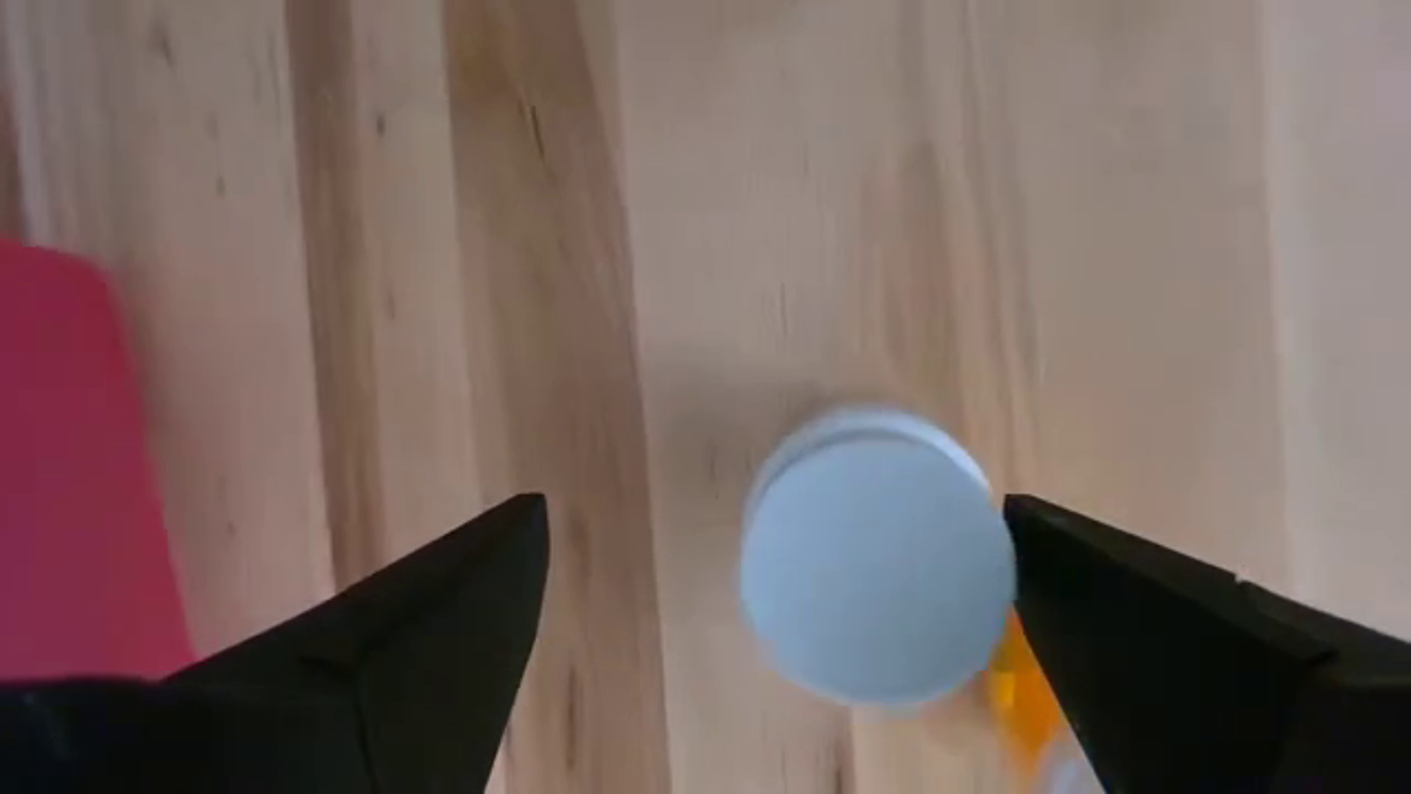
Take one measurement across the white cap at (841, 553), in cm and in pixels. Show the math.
Real span ≈ 3.4 cm
Opposite edges: (743, 546), (1013, 567)
Apparent span = √((1013 - 743)² + (567 - 546)²) = 271 px
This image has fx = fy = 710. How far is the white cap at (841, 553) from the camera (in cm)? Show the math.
Depth = focal length × real span / apparent span = 710 × 3.4 / 271 = 8.9 cm
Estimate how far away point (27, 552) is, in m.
0.158
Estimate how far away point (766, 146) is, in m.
0.160
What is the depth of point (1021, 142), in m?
0.150
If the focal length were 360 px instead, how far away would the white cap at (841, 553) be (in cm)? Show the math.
Depth = focal length × real span / apparent span = 360 × 3.4 / 271 = 4.5 cm
